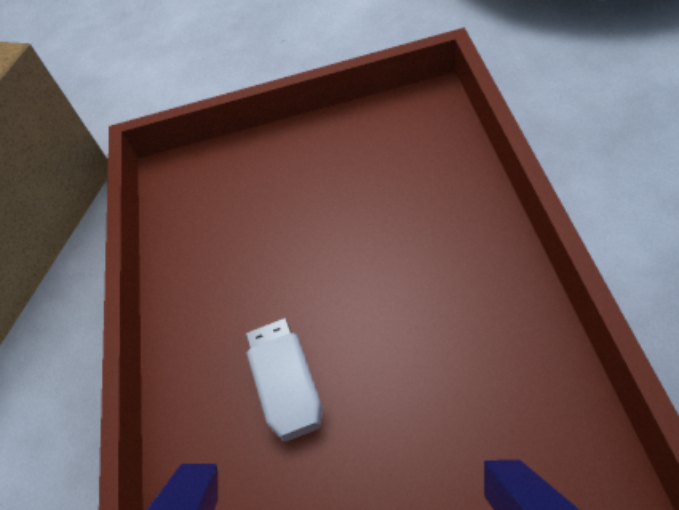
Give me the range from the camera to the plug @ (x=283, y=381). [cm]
Approximately 21.6 centimeters.
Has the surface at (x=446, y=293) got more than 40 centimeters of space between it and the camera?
No.
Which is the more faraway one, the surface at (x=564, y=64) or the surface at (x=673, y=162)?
The surface at (x=564, y=64).
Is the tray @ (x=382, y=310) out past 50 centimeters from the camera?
No.
